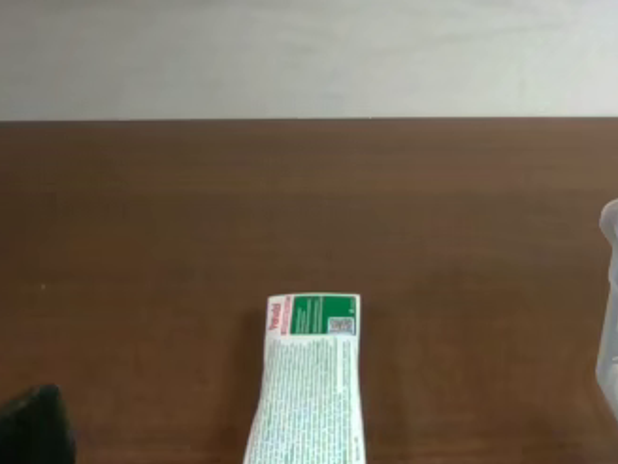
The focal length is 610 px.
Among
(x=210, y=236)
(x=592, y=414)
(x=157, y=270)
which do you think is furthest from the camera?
(x=210, y=236)

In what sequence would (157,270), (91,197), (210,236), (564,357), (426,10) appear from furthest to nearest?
(426,10) → (91,197) → (210,236) → (157,270) → (564,357)

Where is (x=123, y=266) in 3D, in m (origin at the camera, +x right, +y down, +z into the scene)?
(-0.123, 0.023, 0.428)

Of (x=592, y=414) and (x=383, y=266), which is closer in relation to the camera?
(x=592, y=414)

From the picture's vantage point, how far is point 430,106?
0.604 meters

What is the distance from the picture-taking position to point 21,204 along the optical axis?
507 millimetres

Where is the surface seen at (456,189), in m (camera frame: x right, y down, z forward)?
(0.120, -0.034, 0.486)

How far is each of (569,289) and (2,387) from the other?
1.077 feet

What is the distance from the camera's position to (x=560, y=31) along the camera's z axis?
54.9 centimetres

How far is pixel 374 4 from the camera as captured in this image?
1.817 ft

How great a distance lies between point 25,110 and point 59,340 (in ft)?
1.200

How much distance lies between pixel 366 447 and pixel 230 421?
6.8 cm

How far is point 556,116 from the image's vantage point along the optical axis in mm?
595

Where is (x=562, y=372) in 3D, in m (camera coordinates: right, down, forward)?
(0.135, 0.075, 0.318)

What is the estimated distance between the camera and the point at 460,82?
0.587m

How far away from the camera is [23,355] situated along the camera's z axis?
36.2 centimetres

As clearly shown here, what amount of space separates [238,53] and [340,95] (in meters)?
0.106

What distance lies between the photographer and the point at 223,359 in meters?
0.348

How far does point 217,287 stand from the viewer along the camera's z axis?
40.0cm

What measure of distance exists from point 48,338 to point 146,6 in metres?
0.340

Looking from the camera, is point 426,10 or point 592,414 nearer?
point 592,414

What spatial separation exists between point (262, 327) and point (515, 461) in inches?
6.22

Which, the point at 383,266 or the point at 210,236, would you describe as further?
the point at 210,236
